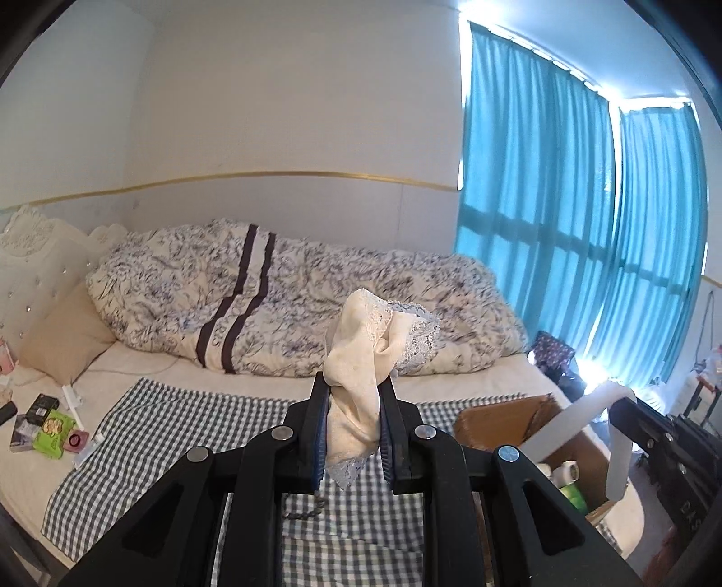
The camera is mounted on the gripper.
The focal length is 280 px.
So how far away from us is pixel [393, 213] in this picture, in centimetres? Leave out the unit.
138.4
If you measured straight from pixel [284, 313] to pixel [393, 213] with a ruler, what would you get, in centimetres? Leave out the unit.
82.0
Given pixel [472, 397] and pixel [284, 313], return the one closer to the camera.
pixel [472, 397]
